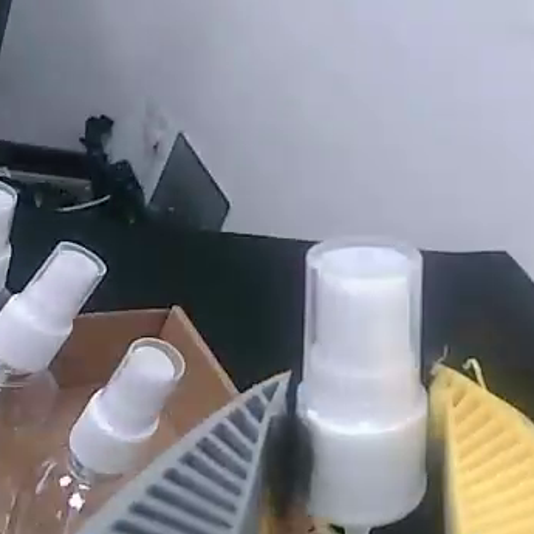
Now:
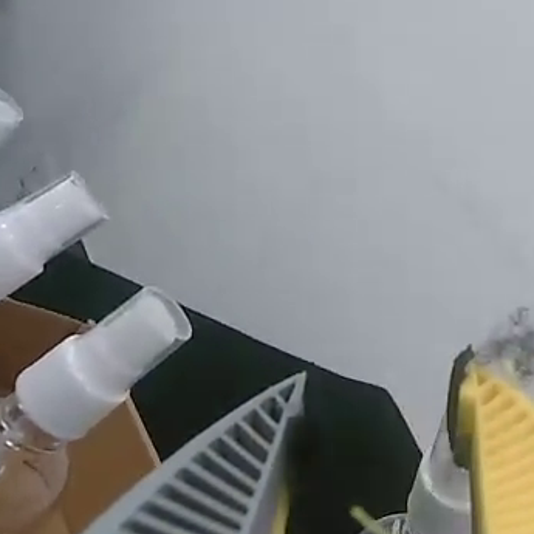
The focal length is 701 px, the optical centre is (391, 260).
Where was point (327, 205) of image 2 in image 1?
[408, 85]
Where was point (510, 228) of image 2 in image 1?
out of view
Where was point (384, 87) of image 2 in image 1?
out of view
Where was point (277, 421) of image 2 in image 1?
on the gripper
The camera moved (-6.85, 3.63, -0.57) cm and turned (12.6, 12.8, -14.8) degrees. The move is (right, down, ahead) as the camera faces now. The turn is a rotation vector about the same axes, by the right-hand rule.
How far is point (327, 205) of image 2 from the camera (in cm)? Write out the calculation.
In image 1: (408, 85)
Lens distortion: small
Without the rotation = (408, 85) rotated by (-12.6, -12.8, 14.8) degrees = (277, 230)
Shift in x = 277 - 327 = -50 px
Pixels from centre = 277 - 391 = -114 px
Depth = (focal length * move right - pixels from centre * move ahead) / shift = (701 * (-6.85) - (-114) * (-0.57)) / (-50) = (-4801.85 - 64.98) / (-50) = -4866.83 / (-50) = 97.3 cm
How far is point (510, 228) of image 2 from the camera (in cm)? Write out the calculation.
In image 1: out of view, so can't triangulate
Estimated depth: about 82.5 cm
